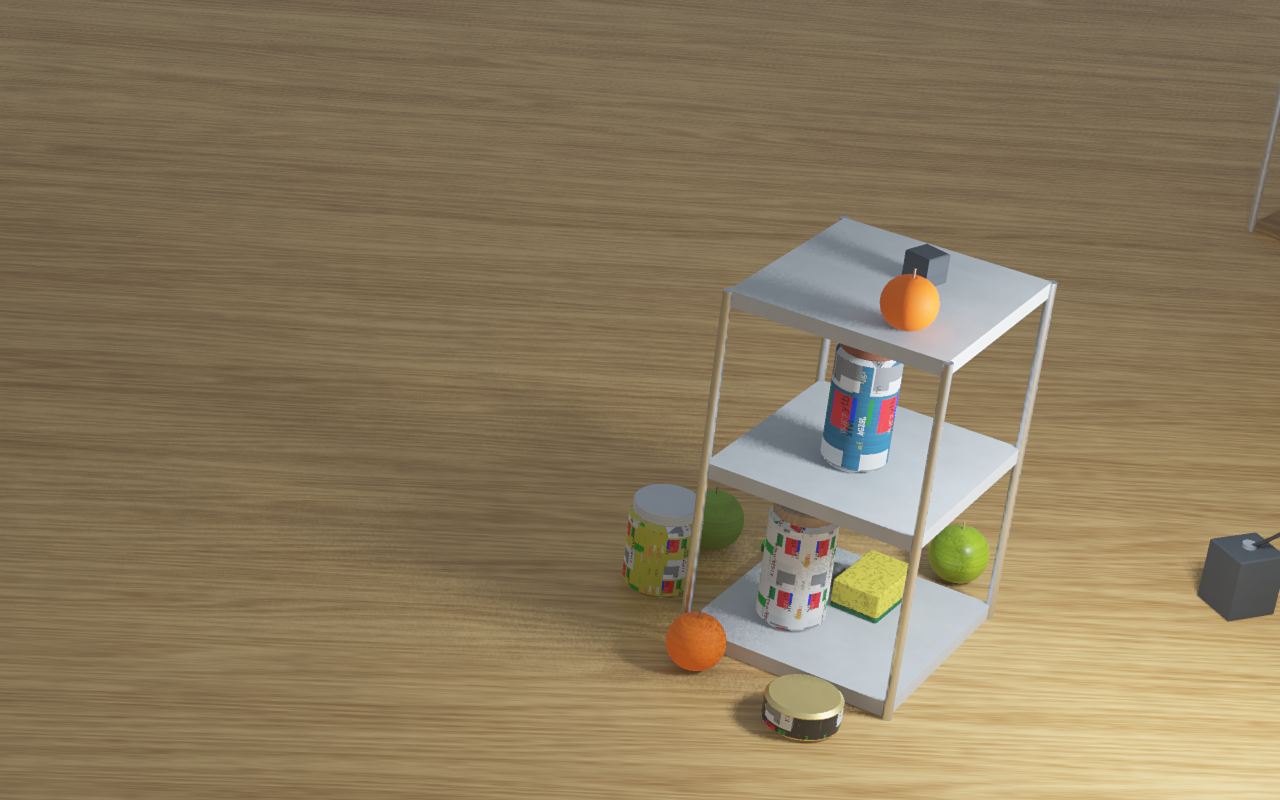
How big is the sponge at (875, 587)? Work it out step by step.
True size ~ 7.4 cm
Endpoints: (840, 574), (901, 597)
Apparent size = sqrt((901 - 840)**2 + (597 - 574)**2) = 65 px
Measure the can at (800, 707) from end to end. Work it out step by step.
True size ~ 8.3 cm
Endpoints: (763, 702), (842, 714)
Apparent size = sqrt((842 - 763)**2 + (714 - 702)**2) = 80 px
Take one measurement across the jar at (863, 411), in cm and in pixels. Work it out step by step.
True size ~ 7.2 cm
Endpoints: (827, 405), (894, 416)
Apparent size = sqrt((894 - 827)**2 + (416 - 405)**2) = 68 px
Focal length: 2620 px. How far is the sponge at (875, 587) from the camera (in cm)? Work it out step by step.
Depth = focal length * true size / apparent size = 2620 * 7.4 / 65 = 298.3 cm
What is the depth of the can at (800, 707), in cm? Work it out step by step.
Depth = focal length * true size / apparent size = 2620 * 8.3 / 80 = 271.8 cm
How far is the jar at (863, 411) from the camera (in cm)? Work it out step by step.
Depth = focal length * true size / apparent size = 2620 * 7.2 / 68 = 277.4 cm
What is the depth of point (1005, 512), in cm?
295.0
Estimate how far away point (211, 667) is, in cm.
274.5
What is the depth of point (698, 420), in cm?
339.3
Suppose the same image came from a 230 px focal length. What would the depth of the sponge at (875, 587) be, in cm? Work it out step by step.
Depth = focal length * true size / apparent size = 230 * 7.4 / 65 = 26.2 cm
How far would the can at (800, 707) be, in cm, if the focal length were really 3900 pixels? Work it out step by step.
Depth = focal length * true size / apparent size = 3900 * 8.3 / 80 = 404.6 cm
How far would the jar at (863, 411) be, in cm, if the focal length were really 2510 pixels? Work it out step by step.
Depth = focal length * true size / apparent size = 2510 * 7.2 / 68 = 265.8 cm
